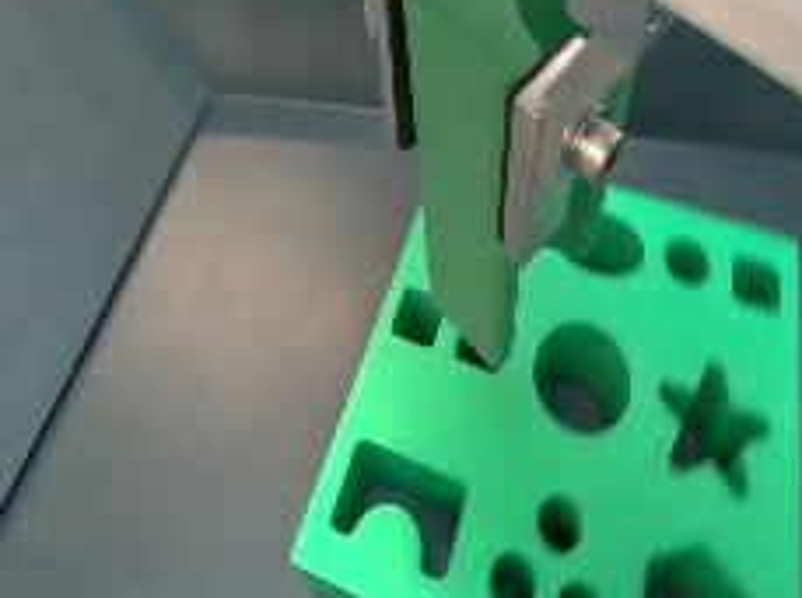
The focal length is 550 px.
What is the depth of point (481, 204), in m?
0.141
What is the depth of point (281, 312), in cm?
38.7
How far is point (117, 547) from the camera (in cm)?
31.9
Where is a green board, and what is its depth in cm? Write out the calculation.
Location: (614, 505)
Endpoints: (327, 463), (800, 463)
Apparent size = 800 - 327 = 473 px
Physical size ~ 24.0 cm
Depth = focal length * physical size / apparent size = 550 * 24.0 / 473 = 27.9 cm
